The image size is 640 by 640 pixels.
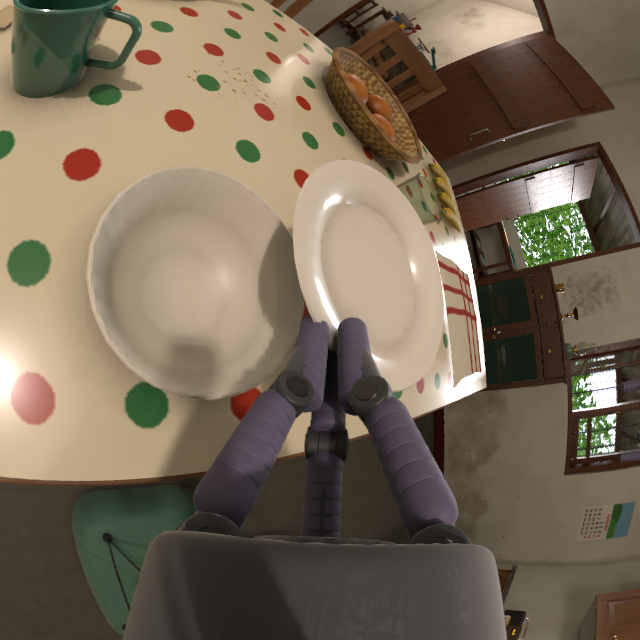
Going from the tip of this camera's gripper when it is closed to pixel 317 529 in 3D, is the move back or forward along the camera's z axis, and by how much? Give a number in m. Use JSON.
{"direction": "back", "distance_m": 0.051}

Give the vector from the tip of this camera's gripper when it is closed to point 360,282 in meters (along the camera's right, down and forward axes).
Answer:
(0.019, -0.036, 0.041)

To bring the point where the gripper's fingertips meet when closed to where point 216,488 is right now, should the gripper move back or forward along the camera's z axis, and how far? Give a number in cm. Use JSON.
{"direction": "back", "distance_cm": 7.7}

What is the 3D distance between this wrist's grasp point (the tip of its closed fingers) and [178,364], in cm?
9.6

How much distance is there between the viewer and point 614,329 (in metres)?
1.274

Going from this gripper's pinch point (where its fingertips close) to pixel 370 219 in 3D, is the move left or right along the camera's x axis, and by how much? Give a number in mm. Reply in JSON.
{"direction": "right", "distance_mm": 29}

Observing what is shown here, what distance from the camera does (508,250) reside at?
3.826 meters

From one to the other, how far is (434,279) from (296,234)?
139mm

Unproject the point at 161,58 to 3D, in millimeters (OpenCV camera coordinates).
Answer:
(-163, -270, 175)

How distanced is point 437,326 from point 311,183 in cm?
14.0

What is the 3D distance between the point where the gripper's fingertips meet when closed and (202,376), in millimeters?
83

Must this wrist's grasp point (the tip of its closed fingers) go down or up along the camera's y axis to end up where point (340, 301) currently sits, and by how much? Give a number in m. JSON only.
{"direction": "up", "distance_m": 0.023}

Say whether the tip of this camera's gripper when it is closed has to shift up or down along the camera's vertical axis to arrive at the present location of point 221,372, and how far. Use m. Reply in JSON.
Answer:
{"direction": "down", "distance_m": 0.019}

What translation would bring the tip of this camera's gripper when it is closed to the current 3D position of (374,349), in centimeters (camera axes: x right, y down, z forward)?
(2.6, 0.4, 3.7)

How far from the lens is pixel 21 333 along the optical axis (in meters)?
0.100

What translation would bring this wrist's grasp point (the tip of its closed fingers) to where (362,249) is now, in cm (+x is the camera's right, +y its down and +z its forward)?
(2.1, -5.8, 4.8)

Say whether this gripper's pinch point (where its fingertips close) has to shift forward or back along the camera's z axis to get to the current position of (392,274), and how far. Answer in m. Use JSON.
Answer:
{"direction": "forward", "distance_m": 0.067}

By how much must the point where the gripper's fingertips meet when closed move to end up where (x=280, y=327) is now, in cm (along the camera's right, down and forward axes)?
(-3.2, -0.8, 6.2)

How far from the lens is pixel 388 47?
303.0 centimetres

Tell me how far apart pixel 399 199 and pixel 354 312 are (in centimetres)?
10.3
